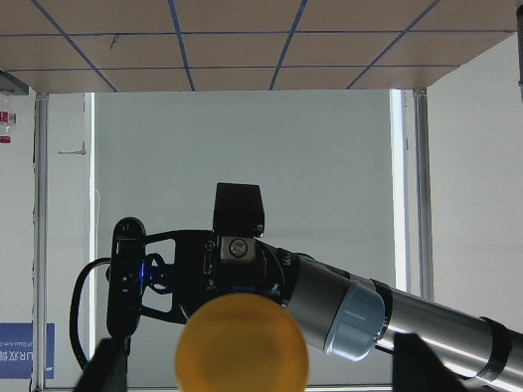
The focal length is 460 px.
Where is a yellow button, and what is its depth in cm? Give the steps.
Position in the image: (242, 366)
Endpoints: (176, 357), (307, 357)
Apparent span = 307 − 176 = 131 px
True span ≈ 4.5 cm
Depth = focal length × true span / apparent span = 460 × 4.5 / 131 = 15.8 cm
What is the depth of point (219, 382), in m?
0.15
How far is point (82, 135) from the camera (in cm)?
246.9
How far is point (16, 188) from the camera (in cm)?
243.7
